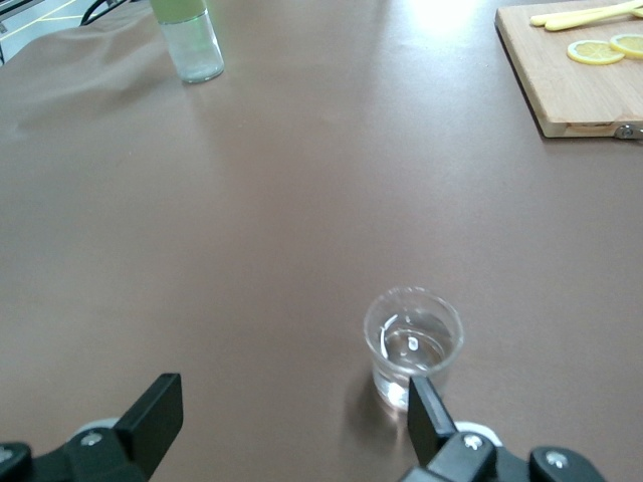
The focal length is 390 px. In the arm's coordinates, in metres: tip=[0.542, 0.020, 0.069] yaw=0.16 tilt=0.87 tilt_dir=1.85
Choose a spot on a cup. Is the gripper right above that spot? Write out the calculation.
Cup: at (414, 333)
Spot straight below the gripper: (323, 436)
Gap right in the image ≈ 0.059 m
Gap up in the image ≈ 0.052 m
Image right, in the arm's axes = (cos(yaw), sin(yaw)) = (cos(0.16), sin(0.16)) = (0.987, 0.159)
Image up, in the arm's axes = (-sin(yaw), cos(yaw)) = (-0.159, 0.987)
Move = gap right × image right + gap up × image up = 0.059 × (0.987, 0.159) + 0.052 × (-0.159, 0.987) = (0.050, 0.061) m
Target = tip + move = (0.542, 0.020) + (0.050, 0.061) = (0.592, 0.081) m
Length of the move = √(0.050² + 0.061²) = 0.079 m
Lined up (within 0.02 m)? 0.079 ≥ 0.02, so no
